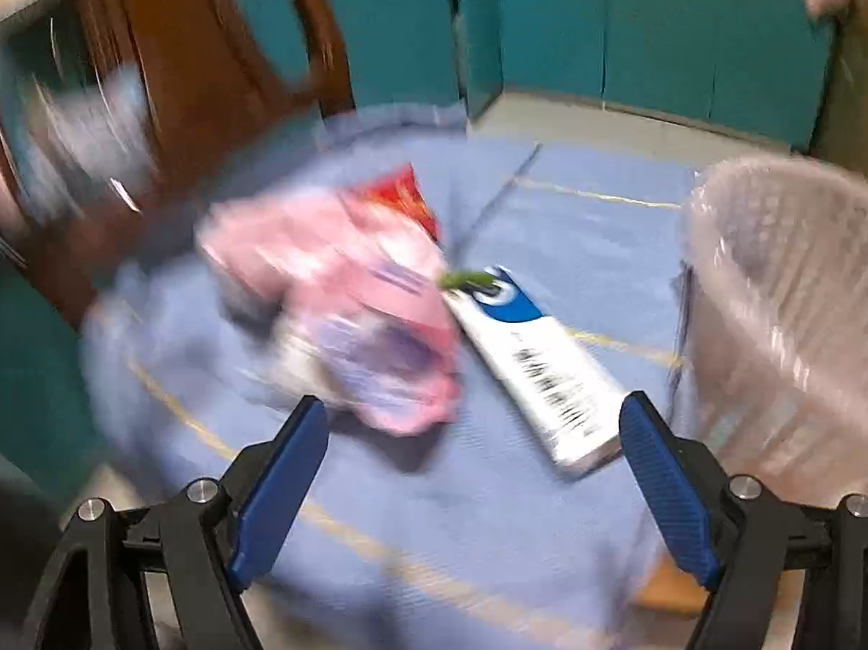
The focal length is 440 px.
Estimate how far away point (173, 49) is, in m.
0.281
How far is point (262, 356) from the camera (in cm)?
26.2
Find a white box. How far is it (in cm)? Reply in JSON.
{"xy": [540, 371], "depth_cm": 20.9}
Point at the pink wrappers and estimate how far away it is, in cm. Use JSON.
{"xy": [368, 306], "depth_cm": 19.8}
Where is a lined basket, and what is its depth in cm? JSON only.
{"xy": [842, 321], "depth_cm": 32.4}
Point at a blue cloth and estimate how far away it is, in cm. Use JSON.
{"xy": [469, 507], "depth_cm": 18.0}
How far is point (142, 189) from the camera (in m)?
0.283
